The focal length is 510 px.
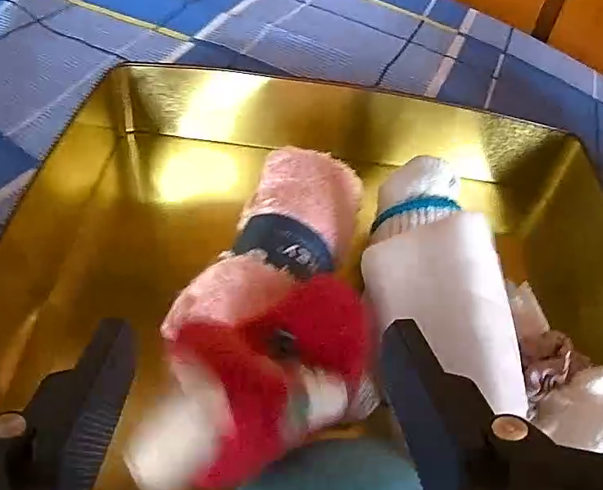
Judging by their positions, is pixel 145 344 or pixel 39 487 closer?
pixel 39 487

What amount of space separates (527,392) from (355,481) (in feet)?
0.286

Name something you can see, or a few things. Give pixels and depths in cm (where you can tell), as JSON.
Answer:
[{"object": "white sock", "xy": [433, 269]}, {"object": "gold tray", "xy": [65, 245], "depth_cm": 22.6}, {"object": "red fuzzy sock", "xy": [269, 376]}, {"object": "pink sock", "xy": [302, 204], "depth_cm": 21.5}]

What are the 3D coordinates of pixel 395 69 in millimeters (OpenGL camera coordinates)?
(71, 128, -352)

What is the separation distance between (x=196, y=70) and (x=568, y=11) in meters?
0.387

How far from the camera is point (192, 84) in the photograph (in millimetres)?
260

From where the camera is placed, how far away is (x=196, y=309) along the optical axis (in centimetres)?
18.3

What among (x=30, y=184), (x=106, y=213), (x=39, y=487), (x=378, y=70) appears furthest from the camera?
(x=378, y=70)

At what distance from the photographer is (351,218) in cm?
23.0

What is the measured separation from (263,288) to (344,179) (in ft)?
0.245

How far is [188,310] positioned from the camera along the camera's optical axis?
184mm

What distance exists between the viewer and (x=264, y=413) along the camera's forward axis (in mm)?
138

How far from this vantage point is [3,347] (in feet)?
0.599

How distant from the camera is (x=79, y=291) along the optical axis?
0.223 meters

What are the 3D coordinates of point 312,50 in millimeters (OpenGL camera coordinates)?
(10, 144, -355)

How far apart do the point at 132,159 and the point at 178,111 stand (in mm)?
38

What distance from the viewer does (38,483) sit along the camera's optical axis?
0.209ft

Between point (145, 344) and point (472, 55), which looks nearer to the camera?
point (145, 344)
